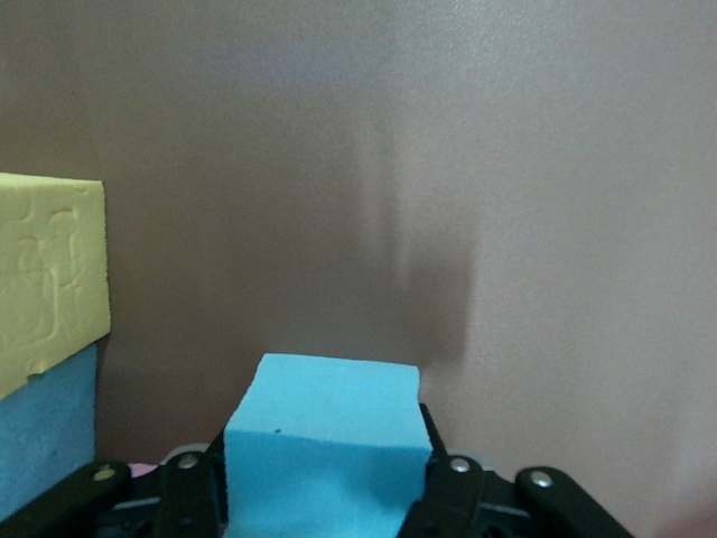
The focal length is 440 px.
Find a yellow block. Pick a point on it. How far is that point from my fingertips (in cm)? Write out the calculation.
Where the fingertips would meet: at (334, 438), depth ≈ 16.4 cm
Yellow block: at (53, 249), depth ≈ 13.5 cm
Ahead = object depth − fingertip depth = 13.5 − 16.4 = -2.9 cm
Right of the fingertips ≈ -8.7 cm
Down from the fingertips ≈ -7.0 cm
Straight-line distance = √(ahead² + right² + down²) = √((-2.9)² + (-8.7)² + (-7.0)²) = 11.5 cm
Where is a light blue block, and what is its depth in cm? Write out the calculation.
Pixel: (327, 445)
Edges: (225, 446), (430, 446)
Span in pixels = 430 − 225 = 205 px
Real span ≈ 5.6 cm
Distance = focal length × real span ÷ span in pixels = 440 × 5.6 ÷ 205 = 12.0 cm
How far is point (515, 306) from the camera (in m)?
0.163
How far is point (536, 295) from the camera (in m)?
0.162
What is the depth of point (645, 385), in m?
0.169
